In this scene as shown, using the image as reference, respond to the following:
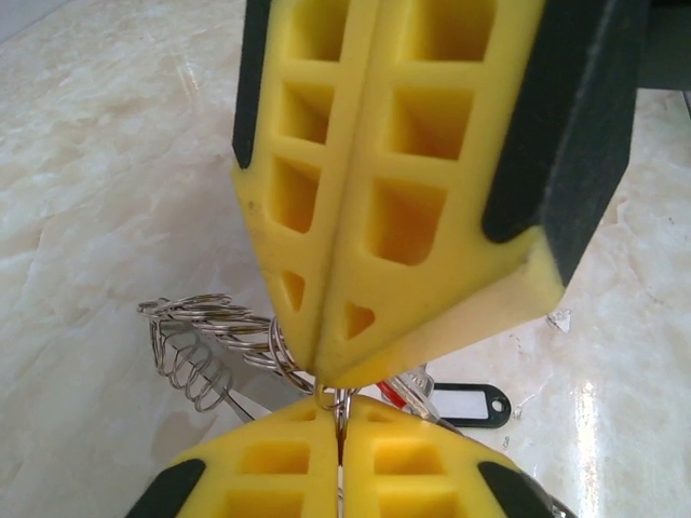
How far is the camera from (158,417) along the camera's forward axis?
0.706 ft

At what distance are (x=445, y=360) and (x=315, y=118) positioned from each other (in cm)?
18.8

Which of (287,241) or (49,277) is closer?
(287,241)

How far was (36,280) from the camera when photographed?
0.272 meters

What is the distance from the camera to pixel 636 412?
20.7 cm

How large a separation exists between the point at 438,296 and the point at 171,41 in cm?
52.7

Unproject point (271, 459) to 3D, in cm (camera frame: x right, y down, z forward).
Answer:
(-1.2, 3.4, 7.4)

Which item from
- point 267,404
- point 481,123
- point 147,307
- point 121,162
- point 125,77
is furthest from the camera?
point 125,77

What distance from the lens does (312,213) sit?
73mm

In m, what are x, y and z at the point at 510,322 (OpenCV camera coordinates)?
(0.026, 0.009, 0.063)

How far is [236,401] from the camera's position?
21.9cm

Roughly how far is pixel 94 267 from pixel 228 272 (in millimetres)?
91

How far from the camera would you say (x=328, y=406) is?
8.4 cm

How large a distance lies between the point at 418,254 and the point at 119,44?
0.540 m

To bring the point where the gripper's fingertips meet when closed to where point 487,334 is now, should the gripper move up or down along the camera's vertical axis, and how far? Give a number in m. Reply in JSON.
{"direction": "up", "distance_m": 0.023}

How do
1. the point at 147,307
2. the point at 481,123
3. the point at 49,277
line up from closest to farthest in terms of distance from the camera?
the point at 481,123 → the point at 147,307 → the point at 49,277

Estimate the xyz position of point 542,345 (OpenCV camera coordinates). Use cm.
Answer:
(11.2, 4.6, 23.1)

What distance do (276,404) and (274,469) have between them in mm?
144

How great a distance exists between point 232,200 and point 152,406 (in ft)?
0.499

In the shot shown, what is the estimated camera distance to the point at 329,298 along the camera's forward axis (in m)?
0.061

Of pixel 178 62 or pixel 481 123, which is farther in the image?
pixel 178 62

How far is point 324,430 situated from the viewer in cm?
7.5

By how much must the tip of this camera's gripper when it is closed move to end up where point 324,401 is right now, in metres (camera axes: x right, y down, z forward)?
(-0.004, -0.007, -0.010)

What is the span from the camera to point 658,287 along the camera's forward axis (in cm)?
25.0

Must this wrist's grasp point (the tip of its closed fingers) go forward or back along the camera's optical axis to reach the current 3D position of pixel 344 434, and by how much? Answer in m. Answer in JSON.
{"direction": "back", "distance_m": 0.020}

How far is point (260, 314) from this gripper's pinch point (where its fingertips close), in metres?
0.164
